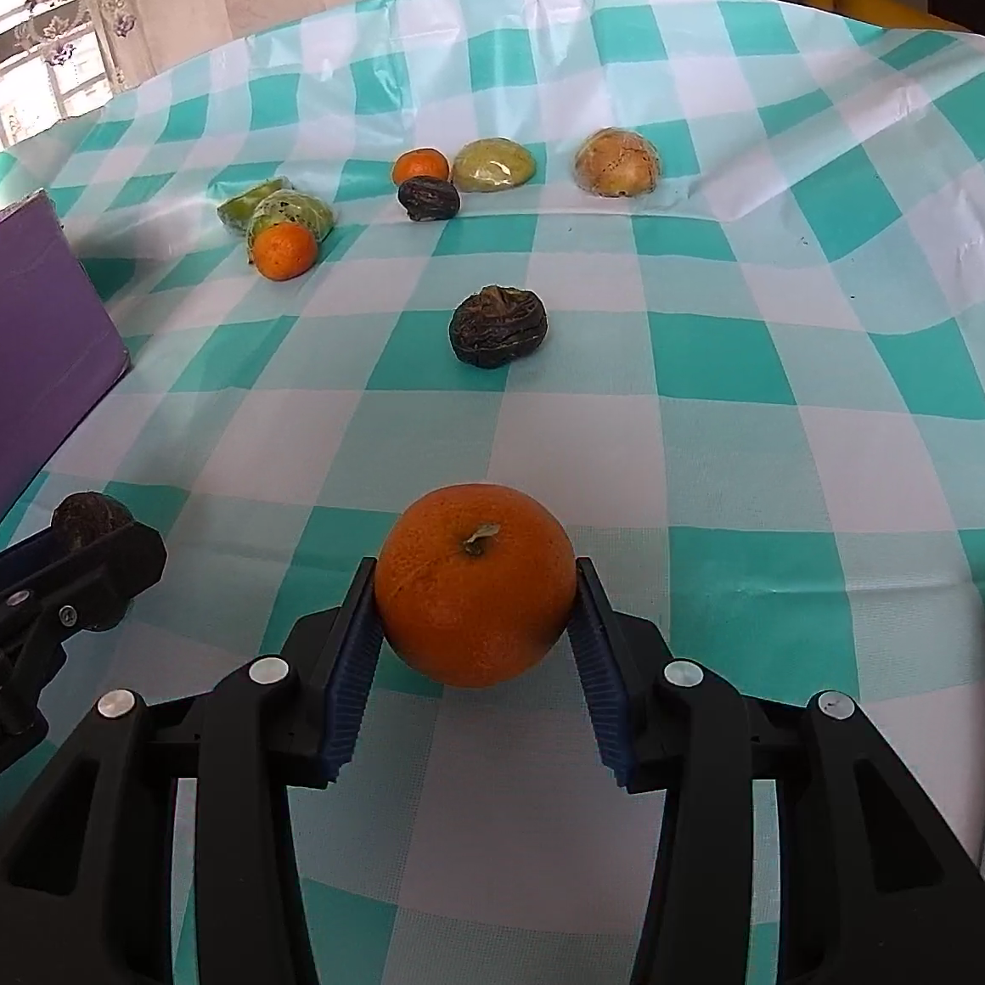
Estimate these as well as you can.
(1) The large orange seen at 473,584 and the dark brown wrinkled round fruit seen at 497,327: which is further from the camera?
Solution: dark brown wrinkled round fruit
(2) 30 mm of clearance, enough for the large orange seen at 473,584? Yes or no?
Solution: no
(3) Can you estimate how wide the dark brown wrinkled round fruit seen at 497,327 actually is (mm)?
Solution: 39
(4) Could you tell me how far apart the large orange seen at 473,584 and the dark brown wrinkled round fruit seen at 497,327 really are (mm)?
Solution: 122
